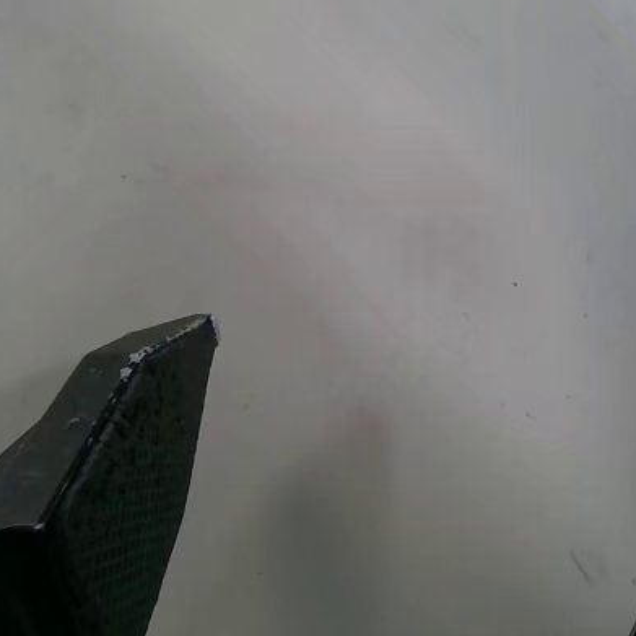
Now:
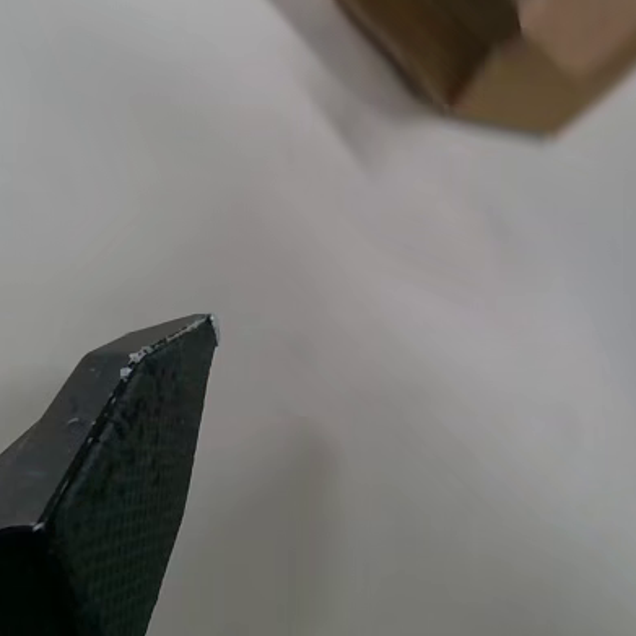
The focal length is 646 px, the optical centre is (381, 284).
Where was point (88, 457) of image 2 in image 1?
on the gripper
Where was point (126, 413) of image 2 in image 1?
on the gripper
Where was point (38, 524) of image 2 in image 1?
on the gripper
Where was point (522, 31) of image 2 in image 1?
out of view
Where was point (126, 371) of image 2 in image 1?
on the gripper
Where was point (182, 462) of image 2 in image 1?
on the gripper
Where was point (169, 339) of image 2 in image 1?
on the gripper
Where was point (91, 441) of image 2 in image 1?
on the gripper
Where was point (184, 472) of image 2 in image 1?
on the gripper
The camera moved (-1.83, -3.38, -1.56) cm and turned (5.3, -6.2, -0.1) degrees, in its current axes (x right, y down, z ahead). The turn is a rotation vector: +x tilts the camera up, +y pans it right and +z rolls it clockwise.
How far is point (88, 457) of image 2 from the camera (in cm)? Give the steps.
Same point in image 1: it moves with the camera, so can't triangulate
Depth ≈ 6.1 cm
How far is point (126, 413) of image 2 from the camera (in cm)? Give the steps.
Same point in image 1: it moves with the camera, so can't triangulate
Depth ≈ 6.8 cm
